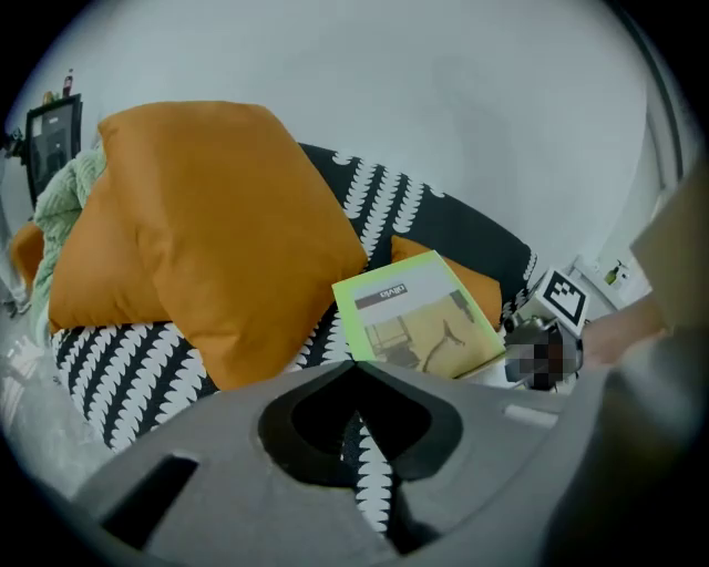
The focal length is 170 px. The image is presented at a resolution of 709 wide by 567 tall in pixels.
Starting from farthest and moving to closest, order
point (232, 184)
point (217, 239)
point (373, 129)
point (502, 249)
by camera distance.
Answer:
1. point (502, 249)
2. point (373, 129)
3. point (232, 184)
4. point (217, 239)

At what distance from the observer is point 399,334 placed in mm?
164

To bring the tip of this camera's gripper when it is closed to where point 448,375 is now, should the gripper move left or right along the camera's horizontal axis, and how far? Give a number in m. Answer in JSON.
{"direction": "right", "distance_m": 0.081}

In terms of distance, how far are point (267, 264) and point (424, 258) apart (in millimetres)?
203

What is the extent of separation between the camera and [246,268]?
16.3 centimetres

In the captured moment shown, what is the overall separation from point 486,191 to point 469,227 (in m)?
0.14

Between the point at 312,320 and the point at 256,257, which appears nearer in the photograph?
the point at 256,257

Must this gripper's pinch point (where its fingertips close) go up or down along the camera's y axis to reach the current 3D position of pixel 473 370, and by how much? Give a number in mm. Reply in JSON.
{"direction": "down", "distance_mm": 35}

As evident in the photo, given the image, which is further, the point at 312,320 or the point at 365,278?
the point at 312,320

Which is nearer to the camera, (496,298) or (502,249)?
(496,298)

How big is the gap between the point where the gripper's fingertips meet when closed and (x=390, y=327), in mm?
67

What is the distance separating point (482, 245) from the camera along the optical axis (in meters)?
0.43

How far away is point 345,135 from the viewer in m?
0.36

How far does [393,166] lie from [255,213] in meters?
0.39

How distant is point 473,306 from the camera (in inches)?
6.73

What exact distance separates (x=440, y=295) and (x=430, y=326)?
0.04 m

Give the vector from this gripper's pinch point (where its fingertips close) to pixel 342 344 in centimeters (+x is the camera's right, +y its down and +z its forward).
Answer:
(-2.9, 5.4, 15.8)

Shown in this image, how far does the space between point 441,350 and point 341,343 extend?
165 mm

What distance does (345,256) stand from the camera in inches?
12.56

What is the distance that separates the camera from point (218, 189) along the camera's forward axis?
0.15 meters

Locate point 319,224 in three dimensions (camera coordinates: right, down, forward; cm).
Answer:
(-6.3, -10.0, 28.2)

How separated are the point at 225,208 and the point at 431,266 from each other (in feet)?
0.88

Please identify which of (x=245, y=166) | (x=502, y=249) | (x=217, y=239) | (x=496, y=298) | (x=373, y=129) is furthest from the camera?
(x=502, y=249)

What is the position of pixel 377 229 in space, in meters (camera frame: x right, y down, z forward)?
(0.056, -0.132, 0.416)

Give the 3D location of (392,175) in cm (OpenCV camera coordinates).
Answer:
(9.6, -27.2, 38.3)

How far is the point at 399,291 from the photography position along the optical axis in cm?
19.4

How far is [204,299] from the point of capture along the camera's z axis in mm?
127
